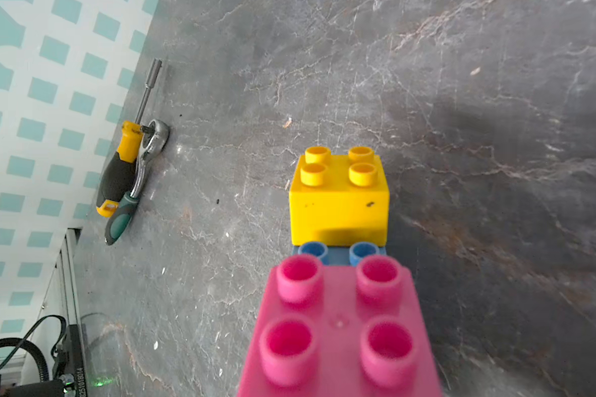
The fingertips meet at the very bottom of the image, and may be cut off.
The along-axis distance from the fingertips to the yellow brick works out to 4 cm.
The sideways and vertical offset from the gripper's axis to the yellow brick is 0 cm right and 4 cm up.
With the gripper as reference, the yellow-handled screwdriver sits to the left.
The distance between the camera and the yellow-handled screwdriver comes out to 39 cm.
